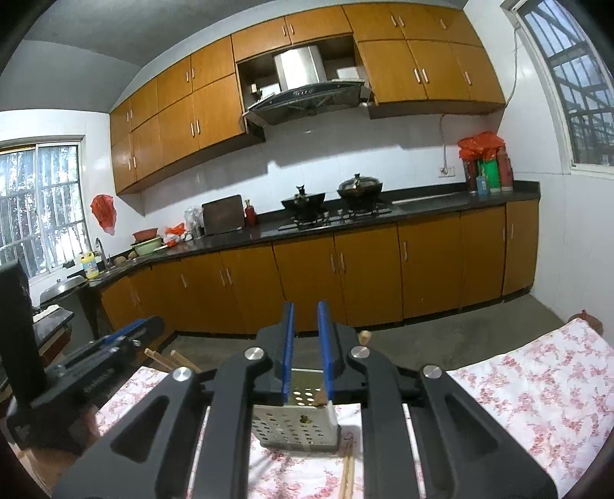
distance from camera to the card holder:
No card holder in view.
perforated metal utensil holder in frame:
Yes.
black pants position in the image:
Black pants not visible.
